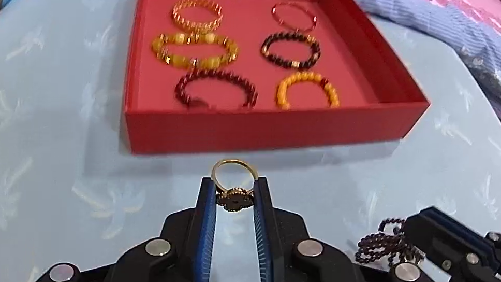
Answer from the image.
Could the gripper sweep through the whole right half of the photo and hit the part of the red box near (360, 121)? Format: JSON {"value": "yes"}
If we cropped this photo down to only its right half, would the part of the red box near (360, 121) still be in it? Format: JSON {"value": "yes"}
